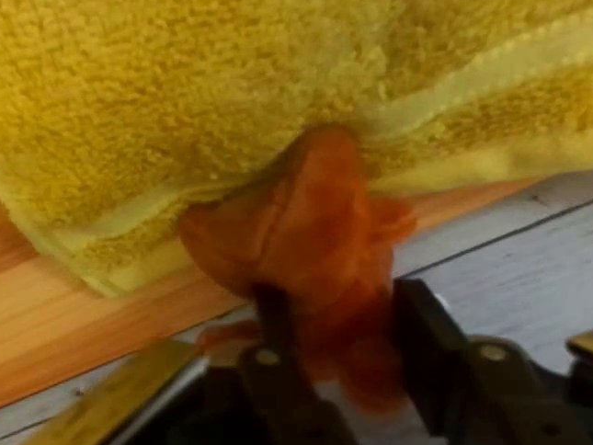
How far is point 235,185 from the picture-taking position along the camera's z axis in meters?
0.167

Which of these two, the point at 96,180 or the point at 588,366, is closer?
the point at 588,366

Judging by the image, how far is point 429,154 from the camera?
0.553 ft

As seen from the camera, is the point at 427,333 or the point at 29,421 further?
the point at 29,421

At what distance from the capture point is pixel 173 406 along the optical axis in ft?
0.367

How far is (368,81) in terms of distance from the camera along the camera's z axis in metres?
0.157

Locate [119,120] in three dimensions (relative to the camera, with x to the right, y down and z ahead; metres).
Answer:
(-0.041, -0.023, 0.154)

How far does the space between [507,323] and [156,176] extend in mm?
95

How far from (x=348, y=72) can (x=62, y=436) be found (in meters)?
0.099

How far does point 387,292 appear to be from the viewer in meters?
0.161

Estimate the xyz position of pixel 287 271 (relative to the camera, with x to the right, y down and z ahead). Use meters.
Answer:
(-0.002, 0.011, 0.151)

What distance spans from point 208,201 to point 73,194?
34 millimetres

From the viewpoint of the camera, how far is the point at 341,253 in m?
0.151

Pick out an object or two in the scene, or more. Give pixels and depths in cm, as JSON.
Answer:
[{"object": "orange-brown soft toy", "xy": [317, 223], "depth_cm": 15.1}]

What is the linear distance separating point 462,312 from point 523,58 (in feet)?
0.210

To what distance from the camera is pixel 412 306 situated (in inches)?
5.87

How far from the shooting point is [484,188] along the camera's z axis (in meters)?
0.191
